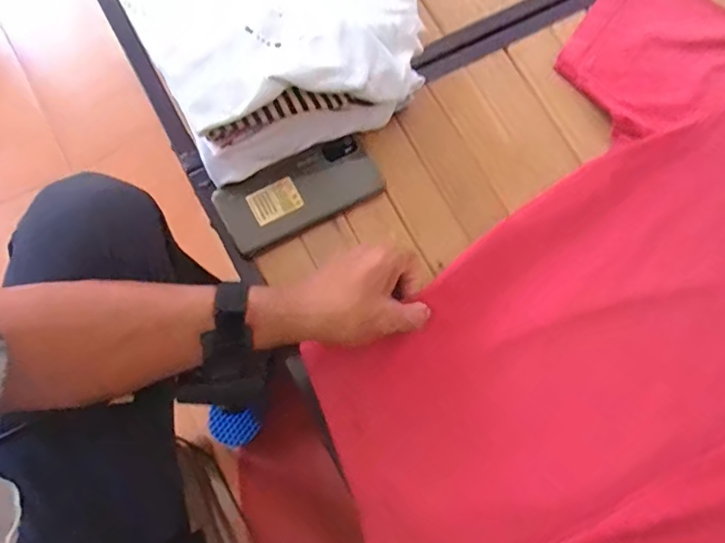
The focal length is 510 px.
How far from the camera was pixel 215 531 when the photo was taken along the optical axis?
61.2 centimetres

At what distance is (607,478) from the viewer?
18.54 inches

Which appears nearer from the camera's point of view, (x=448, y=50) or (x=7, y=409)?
(x=7, y=409)

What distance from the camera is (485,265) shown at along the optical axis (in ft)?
1.608

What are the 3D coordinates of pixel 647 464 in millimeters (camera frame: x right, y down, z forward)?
(254, 173, 473)

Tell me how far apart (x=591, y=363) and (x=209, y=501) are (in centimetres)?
48.1

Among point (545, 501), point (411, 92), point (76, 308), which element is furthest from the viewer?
point (411, 92)

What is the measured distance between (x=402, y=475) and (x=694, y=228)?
378mm

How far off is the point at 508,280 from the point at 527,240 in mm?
45

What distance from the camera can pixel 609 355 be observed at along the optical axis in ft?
1.624

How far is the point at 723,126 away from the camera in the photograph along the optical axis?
1.836 feet

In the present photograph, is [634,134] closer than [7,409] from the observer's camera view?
No

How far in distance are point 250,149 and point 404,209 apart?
0.535 ft

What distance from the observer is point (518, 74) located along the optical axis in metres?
0.566

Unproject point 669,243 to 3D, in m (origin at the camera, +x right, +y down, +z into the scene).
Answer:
(0.303, -0.028, 0.523)

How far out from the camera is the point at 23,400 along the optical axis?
1.095 feet

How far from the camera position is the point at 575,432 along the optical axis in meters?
0.481

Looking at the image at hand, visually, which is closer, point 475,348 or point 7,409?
point 7,409

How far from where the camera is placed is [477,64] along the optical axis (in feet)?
1.852

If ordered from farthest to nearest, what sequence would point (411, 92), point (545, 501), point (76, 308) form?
1. point (411, 92)
2. point (545, 501)
3. point (76, 308)

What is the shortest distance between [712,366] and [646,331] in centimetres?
6.7

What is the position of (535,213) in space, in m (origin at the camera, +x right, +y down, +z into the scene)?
(0.169, -0.057, 0.513)

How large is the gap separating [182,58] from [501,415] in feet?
1.406
